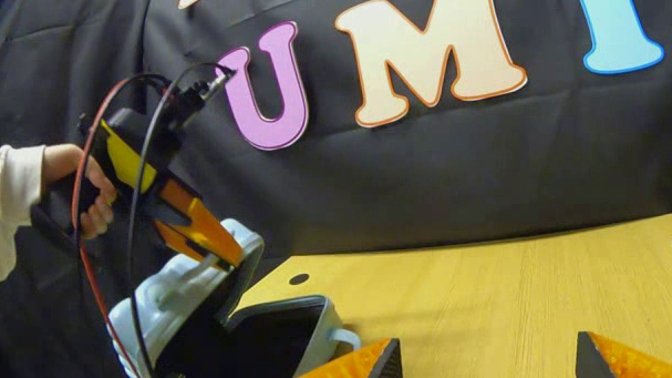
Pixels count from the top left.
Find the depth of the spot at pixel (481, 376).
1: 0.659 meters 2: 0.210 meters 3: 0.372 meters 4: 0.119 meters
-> 3
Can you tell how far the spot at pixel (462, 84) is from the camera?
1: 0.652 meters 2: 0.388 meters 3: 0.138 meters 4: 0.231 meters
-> 1
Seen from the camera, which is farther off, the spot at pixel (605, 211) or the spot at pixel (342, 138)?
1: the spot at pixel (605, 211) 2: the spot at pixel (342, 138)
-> 2
